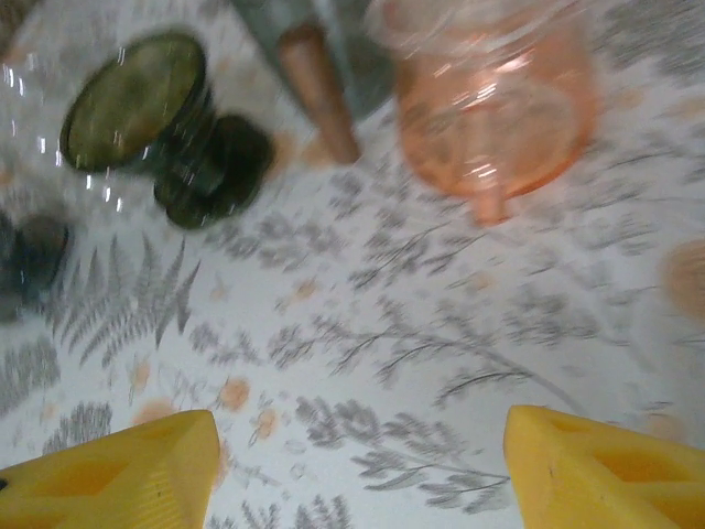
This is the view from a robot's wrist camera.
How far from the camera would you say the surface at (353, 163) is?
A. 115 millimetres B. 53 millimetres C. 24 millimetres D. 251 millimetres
D.
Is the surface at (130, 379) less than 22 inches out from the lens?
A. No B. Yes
B.
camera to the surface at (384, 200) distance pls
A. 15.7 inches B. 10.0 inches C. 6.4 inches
B.
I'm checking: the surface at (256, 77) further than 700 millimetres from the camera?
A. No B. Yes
A.
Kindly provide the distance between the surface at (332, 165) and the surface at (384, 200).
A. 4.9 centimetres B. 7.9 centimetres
A.
